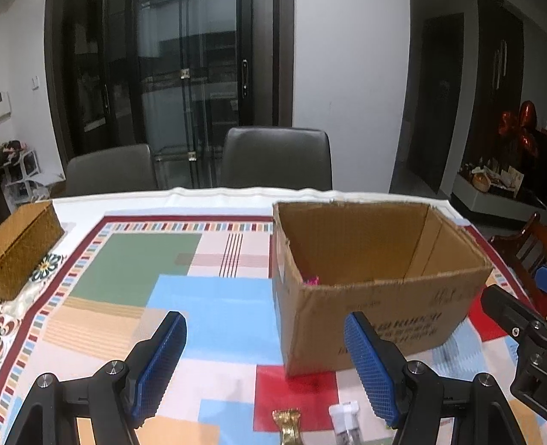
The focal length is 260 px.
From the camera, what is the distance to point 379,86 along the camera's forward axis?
114.6 centimetres

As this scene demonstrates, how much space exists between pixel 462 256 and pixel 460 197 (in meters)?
2.35

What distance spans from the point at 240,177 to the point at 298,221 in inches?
24.46

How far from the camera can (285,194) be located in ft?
2.22

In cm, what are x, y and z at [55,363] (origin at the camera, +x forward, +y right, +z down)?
(23.9, -31.6, 19.4)

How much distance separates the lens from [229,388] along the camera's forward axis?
0.25 metres

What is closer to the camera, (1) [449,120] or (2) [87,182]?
(2) [87,182]

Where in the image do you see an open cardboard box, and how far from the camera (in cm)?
[375,307], 20.8 cm

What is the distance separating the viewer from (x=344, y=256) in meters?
0.36

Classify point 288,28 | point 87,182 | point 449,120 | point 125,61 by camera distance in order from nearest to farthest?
point 87,182, point 288,28, point 125,61, point 449,120

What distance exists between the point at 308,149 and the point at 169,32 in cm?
109.0

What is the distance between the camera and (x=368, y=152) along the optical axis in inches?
52.98

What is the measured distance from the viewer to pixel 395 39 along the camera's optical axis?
0.99 meters

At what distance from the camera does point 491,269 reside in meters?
0.21

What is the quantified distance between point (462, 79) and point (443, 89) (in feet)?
1.42

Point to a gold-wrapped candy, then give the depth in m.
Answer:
[288,435], 0.201 m

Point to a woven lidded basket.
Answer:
(16, 251)

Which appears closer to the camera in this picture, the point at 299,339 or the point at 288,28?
the point at 299,339

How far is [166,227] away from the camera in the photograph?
53.7cm

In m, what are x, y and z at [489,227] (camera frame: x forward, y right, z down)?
(1.959, 2.146, -0.009)
